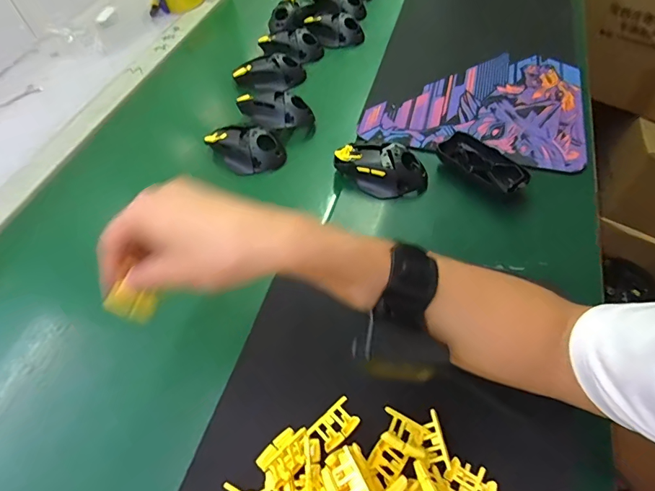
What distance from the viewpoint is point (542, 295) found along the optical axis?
31.6 centimetres

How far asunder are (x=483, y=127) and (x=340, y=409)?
41.3 centimetres

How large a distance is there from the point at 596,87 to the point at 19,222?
1.322 metres

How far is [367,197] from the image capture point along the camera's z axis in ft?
1.699

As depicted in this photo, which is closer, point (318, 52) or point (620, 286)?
point (318, 52)

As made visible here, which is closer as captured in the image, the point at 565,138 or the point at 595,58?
the point at 565,138

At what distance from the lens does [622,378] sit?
9.53 inches

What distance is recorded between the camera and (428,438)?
1.122ft

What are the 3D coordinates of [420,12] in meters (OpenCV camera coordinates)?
(0.171, -0.425, 0.744)

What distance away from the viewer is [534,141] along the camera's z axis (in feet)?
1.771

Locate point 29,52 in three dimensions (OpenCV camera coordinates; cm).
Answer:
(-58.1, -37.9, 83.4)

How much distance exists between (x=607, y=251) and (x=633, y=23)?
0.511m

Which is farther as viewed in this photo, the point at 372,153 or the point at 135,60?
the point at 135,60

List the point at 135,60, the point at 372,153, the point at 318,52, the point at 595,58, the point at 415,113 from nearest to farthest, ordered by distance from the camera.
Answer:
the point at 372,153 < the point at 415,113 < the point at 318,52 < the point at 135,60 < the point at 595,58

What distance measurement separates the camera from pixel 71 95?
732 mm

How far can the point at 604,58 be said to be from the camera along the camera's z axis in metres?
0.992

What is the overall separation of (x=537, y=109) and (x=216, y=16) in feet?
2.671

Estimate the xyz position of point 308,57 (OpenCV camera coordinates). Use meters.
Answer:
(-0.031, -0.318, 0.699)

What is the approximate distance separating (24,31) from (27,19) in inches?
0.86

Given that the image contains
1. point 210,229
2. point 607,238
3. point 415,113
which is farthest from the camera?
point 607,238

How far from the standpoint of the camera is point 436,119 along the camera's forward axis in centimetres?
57.8

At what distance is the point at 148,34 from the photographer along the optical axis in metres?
0.849

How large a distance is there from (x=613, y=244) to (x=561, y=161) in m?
0.512
